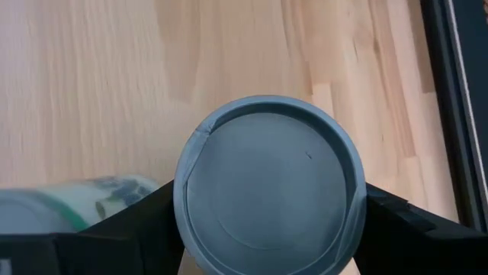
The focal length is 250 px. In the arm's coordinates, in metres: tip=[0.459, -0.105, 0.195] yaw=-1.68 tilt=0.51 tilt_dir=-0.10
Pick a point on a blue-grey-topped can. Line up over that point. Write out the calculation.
Blue-grey-topped can: at (270, 194)
Where the gripper would land: (266, 181)
Gap right in the image ≈ 0.001 m
Gap up in the image ≈ -0.005 m
Image right, in the arm's axes = (cos(yaw), sin(yaw)) = (cos(-1.68), sin(-1.68)) = (-0.109, -0.994)
Image up, in the arm's axes = (-sin(yaw), cos(yaw)) = (0.994, -0.109)
Move = gap right × image right + gap up × image up = 0.001 × (-0.109, -0.994) + (-0.005) × (0.994, -0.109) = (-0.005, 0.000) m
New position = tip + move = (0.459, -0.105) + (-0.005, 0.000) = (0.454, -0.105) m
Length of the move = √((-0.005)² + 0.000²) = 0.005 m
Lined up before the move (within 0.02 m)? 0.005 < 0.02, so yes
